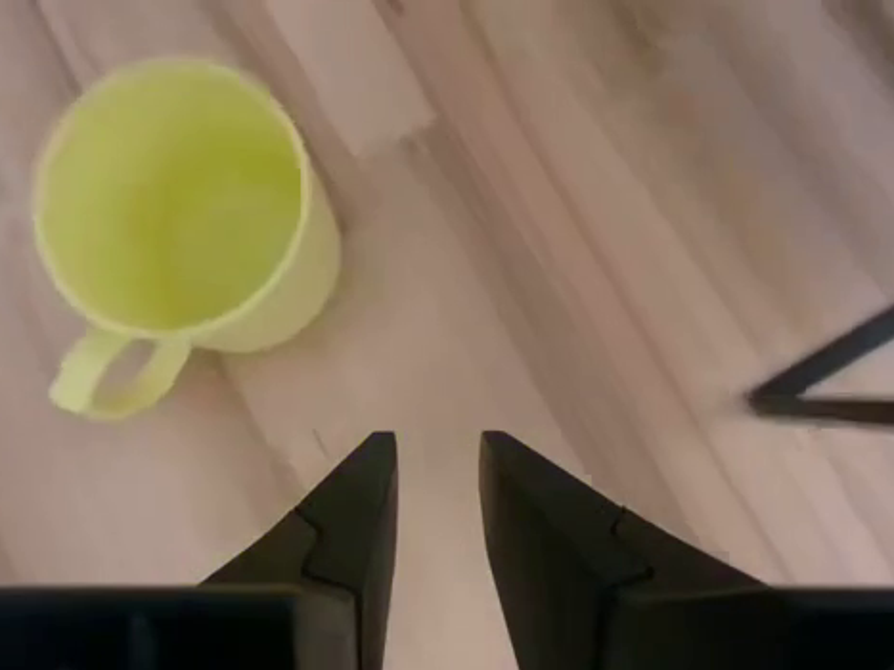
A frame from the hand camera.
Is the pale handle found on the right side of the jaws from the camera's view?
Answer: nope
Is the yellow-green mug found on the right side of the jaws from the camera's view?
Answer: nope
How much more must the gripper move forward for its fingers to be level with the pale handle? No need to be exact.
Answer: roughly 84 mm
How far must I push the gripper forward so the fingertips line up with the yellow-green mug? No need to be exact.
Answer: roughly 181 mm
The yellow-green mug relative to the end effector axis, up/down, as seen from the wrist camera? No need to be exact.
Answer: up by 3 mm
